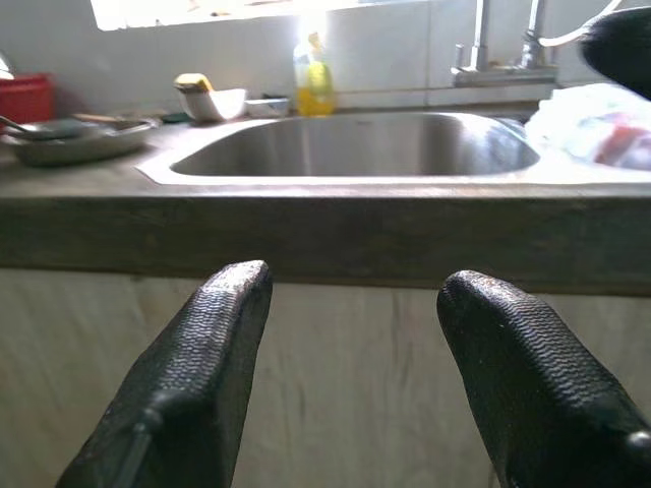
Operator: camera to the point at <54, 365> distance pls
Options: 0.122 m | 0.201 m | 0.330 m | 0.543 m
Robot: 0.543 m
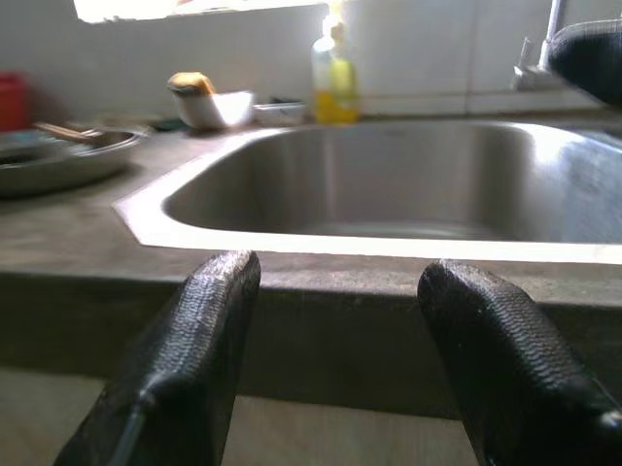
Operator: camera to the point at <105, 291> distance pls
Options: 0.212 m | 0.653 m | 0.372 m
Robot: 0.212 m
